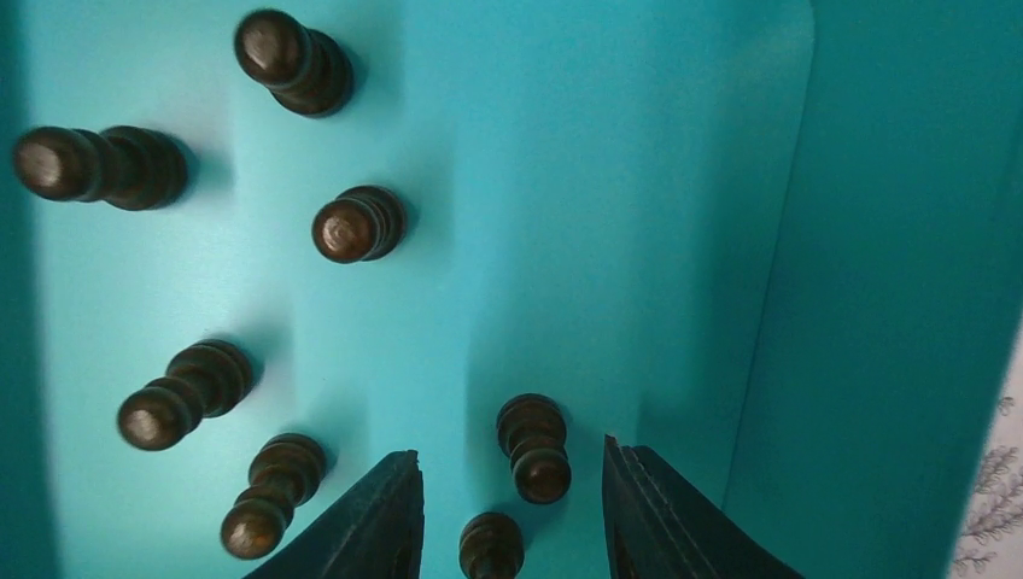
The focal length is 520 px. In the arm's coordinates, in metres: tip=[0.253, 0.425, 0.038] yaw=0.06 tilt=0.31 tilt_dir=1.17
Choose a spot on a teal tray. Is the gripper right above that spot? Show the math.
Teal tray: at (708, 180)
Going straight down, the gripper lands at: (520, 464)
Offset right in the picture ≈ 0.045 m
Offset up in the picture ≈ 0.054 m
Picture right, in the arm's axes = (cos(yaw), sin(yaw)) = (cos(0.06), sin(0.06)) = (0.998, 0.060)
Picture up, in the arm's axes = (-sin(yaw), cos(yaw)) = (-0.060, 0.998)
Move = offset right × picture right + offset up × picture up = 0.045 × (0.998, 0.060) + 0.054 × (-0.060, 0.998) = (0.042, 0.057) m
Goal = tip + move = (0.253, 0.425) + (0.042, 0.057) = (0.295, 0.482) m
Distance to move = √(0.042² + 0.057²) = 0.071 m
Lined up (within 0.02 m)? 0.071 ≥ 0.02, so no
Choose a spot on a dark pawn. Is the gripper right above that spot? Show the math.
Dark pawn: at (204, 385)
Going straight down, the gripper lands at: (520, 464)
Offset right in the picture ≈ -0.061 m
Offset up in the picture ≈ 0.017 m
Picture right, in the arm's axes = (cos(yaw), sin(yaw)) = (cos(0.06), sin(0.06)) = (0.998, 0.060)
Picture up, in the arm's axes = (-sin(yaw), cos(yaw)) = (-0.060, 0.998)
Move = offset right × picture right + offset up × picture up = -0.061 × (0.998, 0.060) + 0.017 × (-0.060, 0.998) = (-0.062, 0.013) m
Goal = tip + move = (0.253, 0.425) + (-0.062, 0.013) = (0.191, 0.438) m
Distance to move = √((-0.062)² + 0.013²) = 0.063 m
Lined up (within 0.02 m)? 0.063 ≥ 0.02, so no
